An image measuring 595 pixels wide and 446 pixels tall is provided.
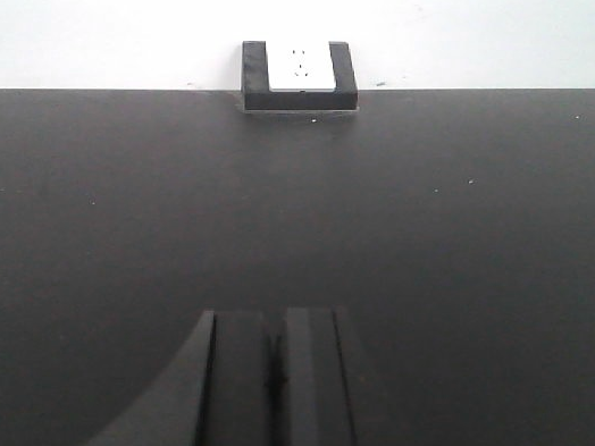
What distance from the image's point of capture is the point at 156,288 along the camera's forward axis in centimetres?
38.4

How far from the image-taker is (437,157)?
612mm

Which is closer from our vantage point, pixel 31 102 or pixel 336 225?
pixel 336 225

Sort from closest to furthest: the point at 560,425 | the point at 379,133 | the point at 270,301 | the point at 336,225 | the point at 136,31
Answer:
the point at 560,425
the point at 270,301
the point at 336,225
the point at 379,133
the point at 136,31

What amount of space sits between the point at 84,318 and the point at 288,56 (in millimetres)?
490

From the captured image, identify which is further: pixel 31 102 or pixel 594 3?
pixel 594 3

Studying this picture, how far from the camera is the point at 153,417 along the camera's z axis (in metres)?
0.084

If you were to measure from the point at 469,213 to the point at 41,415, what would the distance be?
372 mm

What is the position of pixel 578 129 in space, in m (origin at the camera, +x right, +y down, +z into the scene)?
(0.346, -0.116, 0.709)

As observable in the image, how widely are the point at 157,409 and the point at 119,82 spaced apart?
0.742 metres

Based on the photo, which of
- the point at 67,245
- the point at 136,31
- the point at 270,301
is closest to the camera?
the point at 270,301

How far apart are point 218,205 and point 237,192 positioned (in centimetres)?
3.3

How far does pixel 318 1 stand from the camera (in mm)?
744

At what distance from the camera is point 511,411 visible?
1.021ft

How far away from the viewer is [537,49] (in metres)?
0.831

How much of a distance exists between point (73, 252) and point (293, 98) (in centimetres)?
38.5

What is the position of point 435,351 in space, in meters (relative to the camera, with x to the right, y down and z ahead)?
(0.084, 0.078, 0.349)

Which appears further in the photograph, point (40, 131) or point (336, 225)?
point (40, 131)

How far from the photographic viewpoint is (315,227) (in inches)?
18.44

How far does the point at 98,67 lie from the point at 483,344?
61.5cm

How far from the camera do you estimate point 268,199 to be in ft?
1.662

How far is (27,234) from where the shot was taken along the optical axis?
434mm

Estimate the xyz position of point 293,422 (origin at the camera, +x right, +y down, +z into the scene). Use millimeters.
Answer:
(-1, 30, 86)
